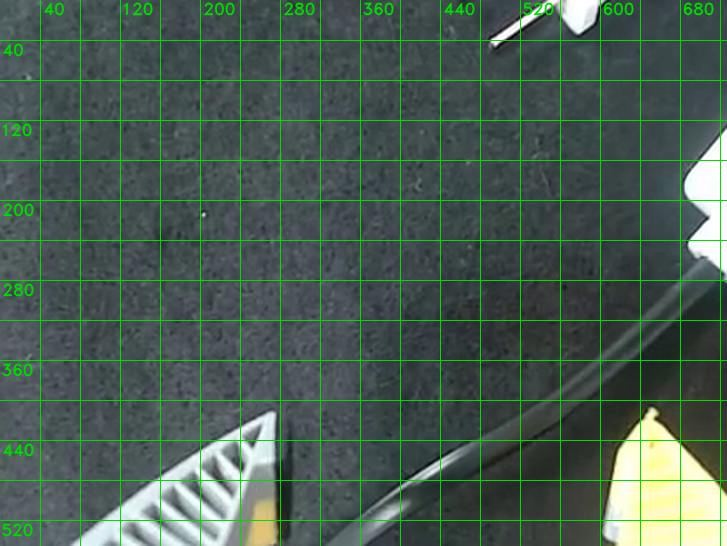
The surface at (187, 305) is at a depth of 159 mm.
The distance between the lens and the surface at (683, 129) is 147 mm.
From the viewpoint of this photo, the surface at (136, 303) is 161 mm away.
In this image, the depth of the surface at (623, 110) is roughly 149 mm.
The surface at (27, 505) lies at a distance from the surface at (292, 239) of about 77 mm.
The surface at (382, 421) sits 149 mm from the camera.
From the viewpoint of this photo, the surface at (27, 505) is 160 mm away.
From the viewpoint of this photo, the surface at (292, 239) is 157 mm away.
